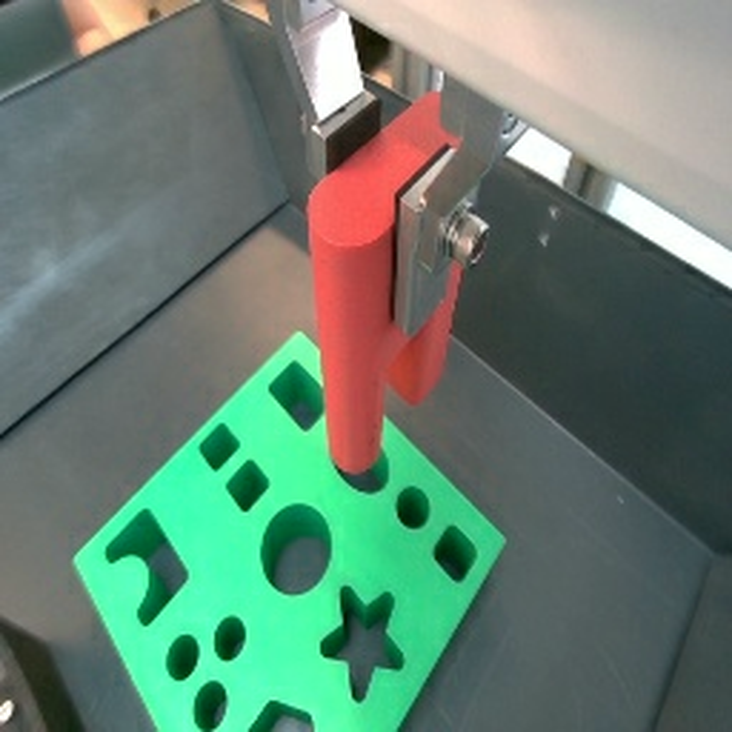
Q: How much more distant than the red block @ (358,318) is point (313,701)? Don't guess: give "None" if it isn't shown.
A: Just about 15.6 cm.
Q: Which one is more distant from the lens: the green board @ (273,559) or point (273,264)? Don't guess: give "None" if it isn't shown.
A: The more distant is point (273,264).
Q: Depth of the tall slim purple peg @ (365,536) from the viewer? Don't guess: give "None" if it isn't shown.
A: None
